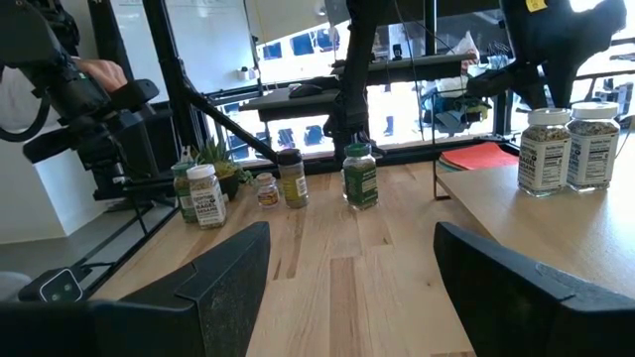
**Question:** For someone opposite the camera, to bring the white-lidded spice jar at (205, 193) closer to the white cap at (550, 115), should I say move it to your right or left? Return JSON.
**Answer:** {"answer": "left"}

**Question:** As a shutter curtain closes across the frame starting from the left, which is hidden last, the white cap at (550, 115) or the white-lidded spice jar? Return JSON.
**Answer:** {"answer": "the white cap"}

